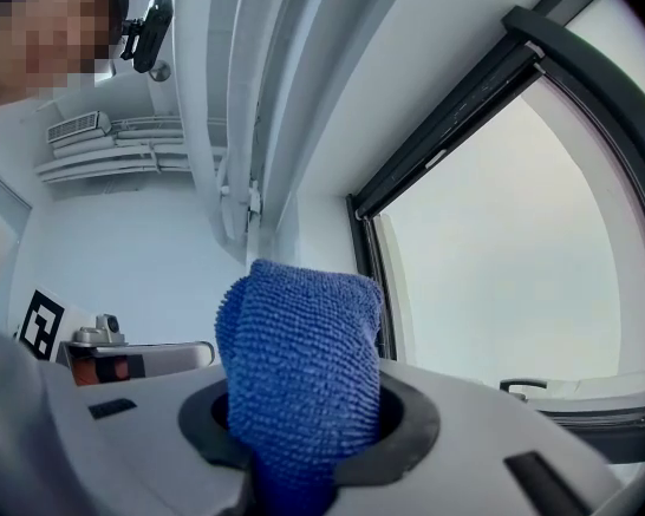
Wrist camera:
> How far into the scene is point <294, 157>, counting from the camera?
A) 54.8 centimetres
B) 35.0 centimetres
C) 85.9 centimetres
C
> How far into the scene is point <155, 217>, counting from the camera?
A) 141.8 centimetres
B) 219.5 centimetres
A
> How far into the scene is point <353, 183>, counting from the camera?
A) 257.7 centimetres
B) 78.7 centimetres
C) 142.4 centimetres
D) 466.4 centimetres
B
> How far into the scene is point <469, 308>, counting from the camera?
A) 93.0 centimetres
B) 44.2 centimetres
B
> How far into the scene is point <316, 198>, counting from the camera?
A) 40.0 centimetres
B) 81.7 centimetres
B
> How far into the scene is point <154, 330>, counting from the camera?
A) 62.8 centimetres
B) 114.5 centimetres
B
